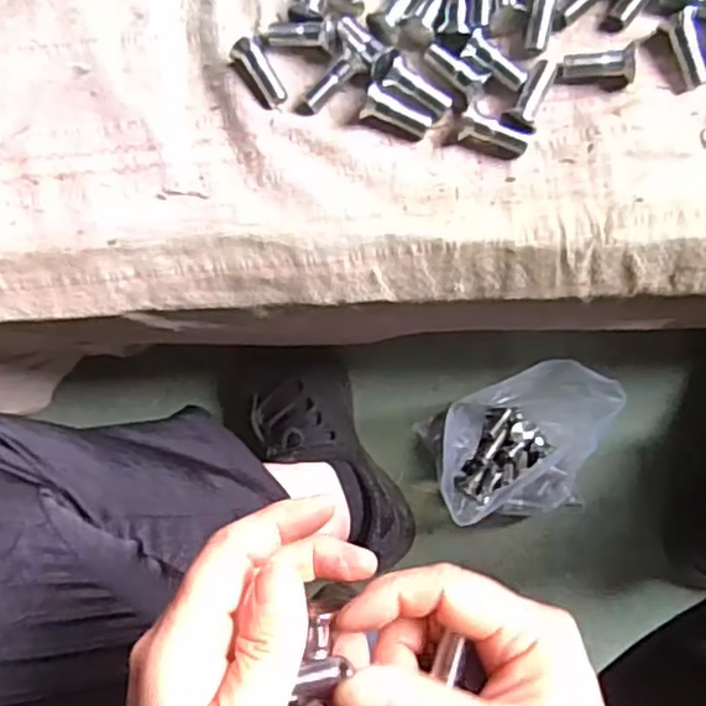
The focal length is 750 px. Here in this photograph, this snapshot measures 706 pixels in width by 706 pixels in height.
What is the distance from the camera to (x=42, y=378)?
2.194 feet

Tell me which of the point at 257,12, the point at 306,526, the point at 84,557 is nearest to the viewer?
the point at 306,526

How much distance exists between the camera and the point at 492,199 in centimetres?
38.3

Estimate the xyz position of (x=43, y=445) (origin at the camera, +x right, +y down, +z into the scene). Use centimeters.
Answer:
(-16.1, 4.9, 39.6)

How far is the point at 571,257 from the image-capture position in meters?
0.38

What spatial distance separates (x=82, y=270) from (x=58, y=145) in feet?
0.23

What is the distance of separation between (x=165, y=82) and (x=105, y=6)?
52 millimetres

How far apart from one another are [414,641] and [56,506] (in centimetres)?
19.9

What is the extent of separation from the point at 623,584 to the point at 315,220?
0.45m

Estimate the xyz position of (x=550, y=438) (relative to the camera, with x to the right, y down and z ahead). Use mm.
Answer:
(170, 74, 636)

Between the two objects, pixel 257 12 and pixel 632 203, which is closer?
pixel 632 203

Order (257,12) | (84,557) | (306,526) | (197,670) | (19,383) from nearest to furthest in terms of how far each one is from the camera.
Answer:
1. (197,670)
2. (306,526)
3. (84,557)
4. (257,12)
5. (19,383)

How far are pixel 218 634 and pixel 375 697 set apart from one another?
2.11 inches

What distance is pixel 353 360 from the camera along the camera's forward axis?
0.68 m

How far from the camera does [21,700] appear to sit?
0.34m

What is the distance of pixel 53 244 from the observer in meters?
0.41

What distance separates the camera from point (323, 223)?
15.31 inches

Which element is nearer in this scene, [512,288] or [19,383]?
[512,288]

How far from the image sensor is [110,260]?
407 mm

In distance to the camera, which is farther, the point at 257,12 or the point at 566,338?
the point at 566,338

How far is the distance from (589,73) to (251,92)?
17.1 centimetres

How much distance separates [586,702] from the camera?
247 millimetres

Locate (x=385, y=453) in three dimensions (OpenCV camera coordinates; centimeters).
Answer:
(2.9, 9.1, 67.1)
